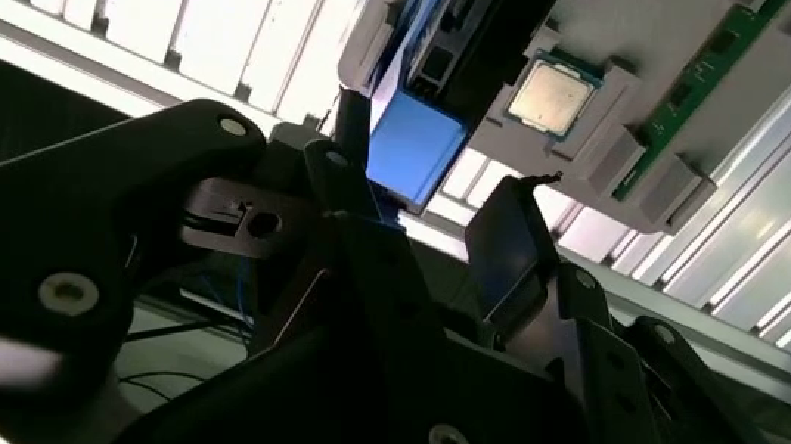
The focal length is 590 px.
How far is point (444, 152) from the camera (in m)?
0.154
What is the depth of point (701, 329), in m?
0.380
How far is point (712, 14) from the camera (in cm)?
27.6
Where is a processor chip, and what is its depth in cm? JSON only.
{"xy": [554, 93], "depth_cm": 28.6}
